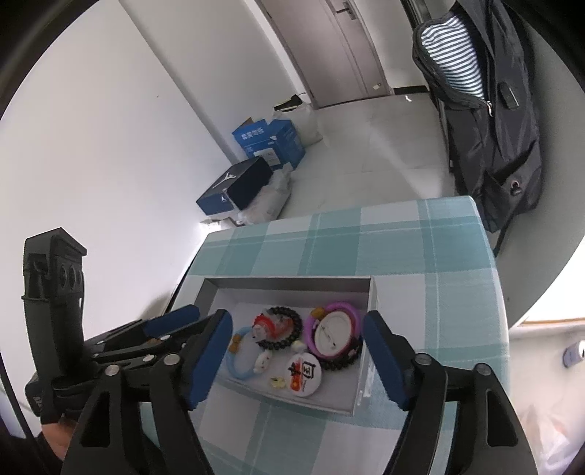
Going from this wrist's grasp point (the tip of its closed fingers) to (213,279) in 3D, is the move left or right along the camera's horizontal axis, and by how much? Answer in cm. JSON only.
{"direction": "left", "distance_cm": 9.5}

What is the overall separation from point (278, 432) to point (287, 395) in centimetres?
4.1

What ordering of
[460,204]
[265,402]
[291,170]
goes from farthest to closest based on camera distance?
[291,170]
[460,204]
[265,402]

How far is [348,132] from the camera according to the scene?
1409mm

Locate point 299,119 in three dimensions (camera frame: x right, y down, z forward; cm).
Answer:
(0.2, -88.2, 129.9)

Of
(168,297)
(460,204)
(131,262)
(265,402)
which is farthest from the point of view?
(168,297)

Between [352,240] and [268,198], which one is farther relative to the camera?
[268,198]

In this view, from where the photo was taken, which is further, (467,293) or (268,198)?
(268,198)

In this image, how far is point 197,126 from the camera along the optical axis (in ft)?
3.35

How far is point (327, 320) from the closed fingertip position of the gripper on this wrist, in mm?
72

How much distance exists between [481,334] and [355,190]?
0.94 meters

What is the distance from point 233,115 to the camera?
1.25 m

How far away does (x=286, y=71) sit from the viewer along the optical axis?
172.4cm

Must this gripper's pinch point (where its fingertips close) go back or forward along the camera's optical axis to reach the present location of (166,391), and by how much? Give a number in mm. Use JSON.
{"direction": "back", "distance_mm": 76}

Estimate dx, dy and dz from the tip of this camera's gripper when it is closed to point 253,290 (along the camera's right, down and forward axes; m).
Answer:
(-0.048, 0.002, 0.102)

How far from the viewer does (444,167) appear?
0.84 meters

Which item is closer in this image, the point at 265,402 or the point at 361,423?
the point at 361,423

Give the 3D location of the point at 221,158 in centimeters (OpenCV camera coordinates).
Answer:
(-45.8, -56.7, 119.9)

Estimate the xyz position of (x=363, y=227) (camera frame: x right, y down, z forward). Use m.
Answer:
(0.078, -0.032, 0.267)

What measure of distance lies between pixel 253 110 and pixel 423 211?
63.61 inches

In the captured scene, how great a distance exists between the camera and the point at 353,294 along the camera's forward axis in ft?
0.59

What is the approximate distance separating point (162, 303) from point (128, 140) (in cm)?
79.6

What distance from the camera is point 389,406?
14.2 centimetres

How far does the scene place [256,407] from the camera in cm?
18.6

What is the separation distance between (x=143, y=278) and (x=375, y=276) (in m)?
1.01

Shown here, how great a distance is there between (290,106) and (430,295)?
58.89 inches

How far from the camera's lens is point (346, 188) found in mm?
1036
